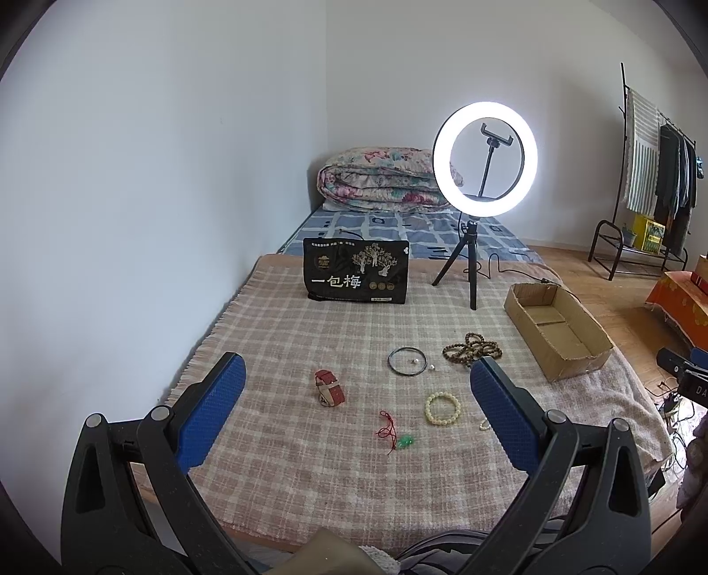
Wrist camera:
Relative to the camera, the point at [444, 309] sits at a depth of 610 millimeters.
Along the viewing axis, the point at [328, 251] lies beyond the point at [330, 453] by 291 millimeters.
Relative to the camera, the point at [429, 407] sits at a depth of 381 millimeters.
The distance from the point at [410, 220] to the point at [429, 407] is 1005 millimeters.
Along the camera's viewing axis, the point at [410, 220] is 1254 millimeters out.
Of the point at [417, 117] and the point at [429, 187], the lower depth value goes to the point at [429, 187].
The straight-line distance between the point at [330, 453] and the point at [429, 187] is 1285 millimeters.
